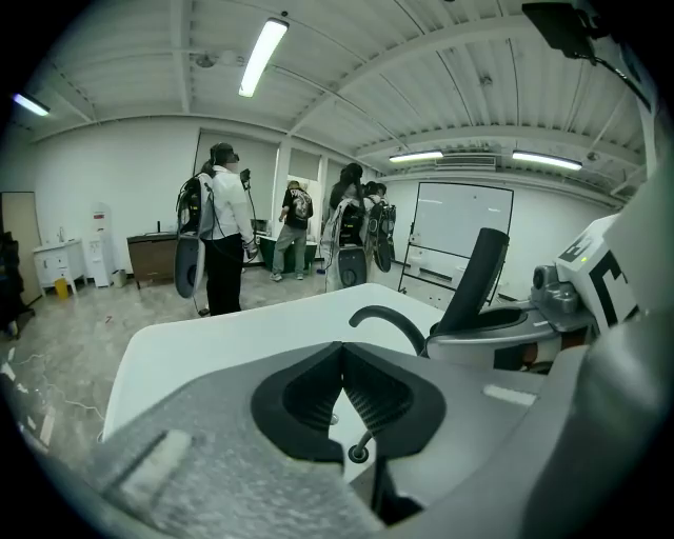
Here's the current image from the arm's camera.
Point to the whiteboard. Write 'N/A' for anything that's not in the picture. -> (459, 225)
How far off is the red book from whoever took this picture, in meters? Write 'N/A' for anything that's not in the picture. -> N/A
